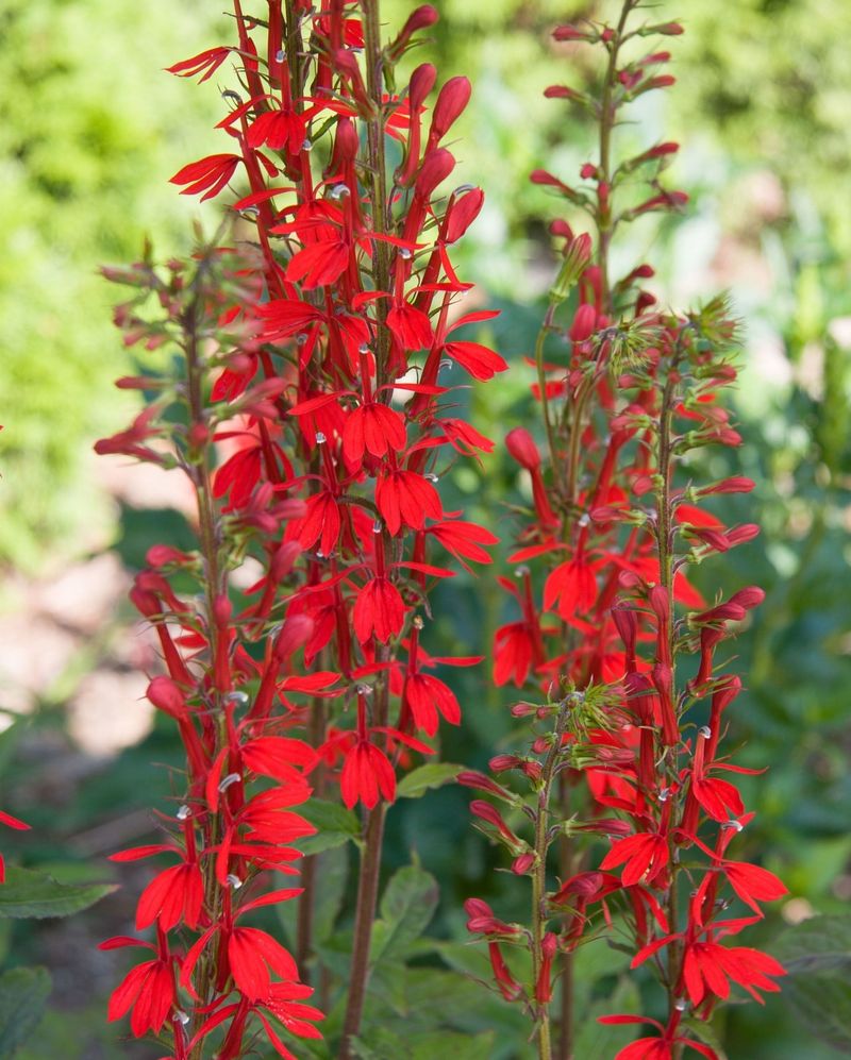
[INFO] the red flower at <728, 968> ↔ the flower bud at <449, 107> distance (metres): 0.272
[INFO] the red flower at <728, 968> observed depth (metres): 0.535
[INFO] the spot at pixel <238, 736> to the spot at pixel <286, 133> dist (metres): 0.181
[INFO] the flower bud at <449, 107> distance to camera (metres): 0.574
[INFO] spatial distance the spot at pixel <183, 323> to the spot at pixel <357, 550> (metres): 0.125
